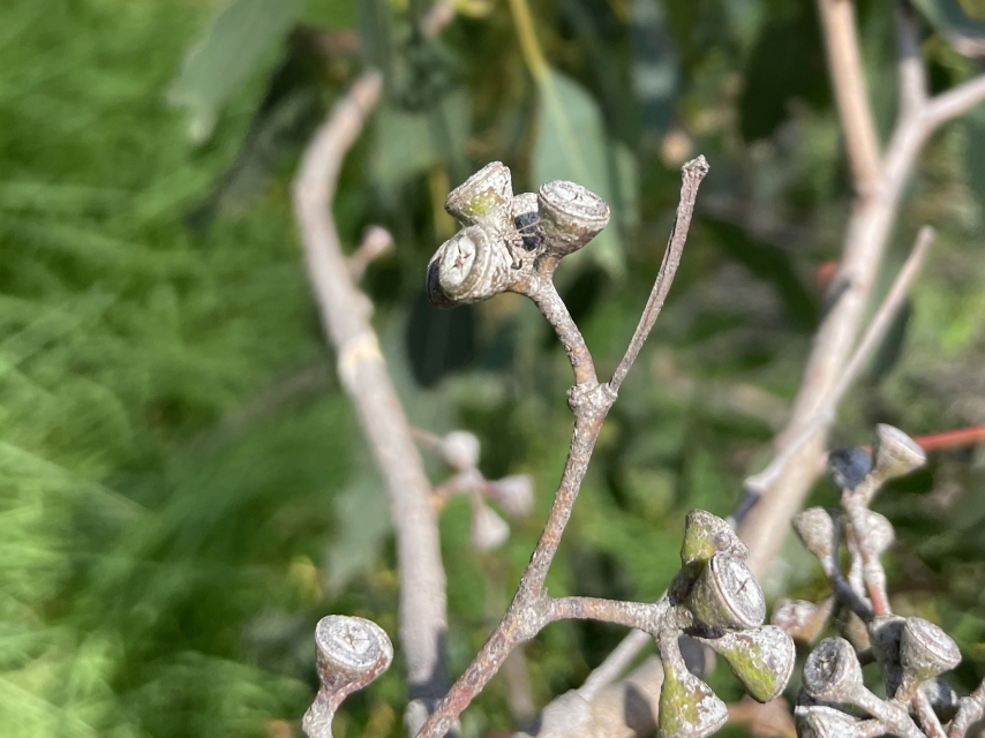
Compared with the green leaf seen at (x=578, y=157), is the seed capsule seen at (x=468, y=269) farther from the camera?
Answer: Nope.
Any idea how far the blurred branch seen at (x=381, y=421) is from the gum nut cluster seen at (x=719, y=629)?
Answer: 102 mm.
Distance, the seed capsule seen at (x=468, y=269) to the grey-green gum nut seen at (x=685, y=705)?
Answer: 44 mm.
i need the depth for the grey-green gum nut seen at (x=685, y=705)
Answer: 124 mm.
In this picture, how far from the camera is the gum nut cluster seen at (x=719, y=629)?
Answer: 119 mm.
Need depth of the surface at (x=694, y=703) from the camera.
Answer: 124 mm.
